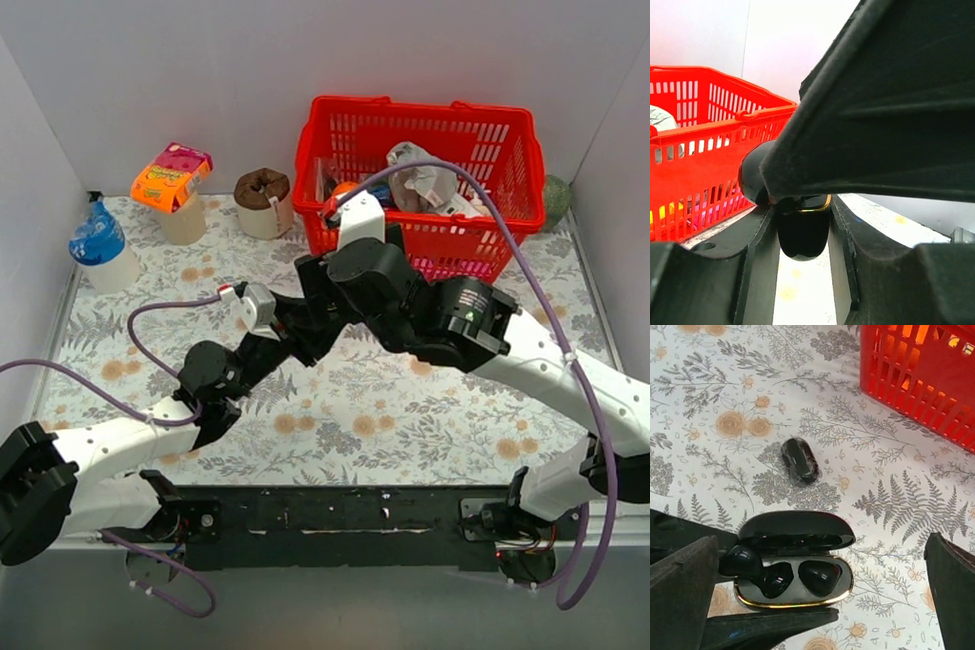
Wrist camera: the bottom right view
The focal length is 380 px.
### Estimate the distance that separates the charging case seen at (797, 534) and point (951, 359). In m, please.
0.292 metres

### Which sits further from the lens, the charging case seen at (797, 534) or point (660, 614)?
The charging case seen at (797, 534)

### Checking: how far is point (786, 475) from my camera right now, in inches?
20.1 inches

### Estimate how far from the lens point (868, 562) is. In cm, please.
48.2 centimetres

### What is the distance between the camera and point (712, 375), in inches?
21.7 inches

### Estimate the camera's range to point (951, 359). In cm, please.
36.8 centimetres

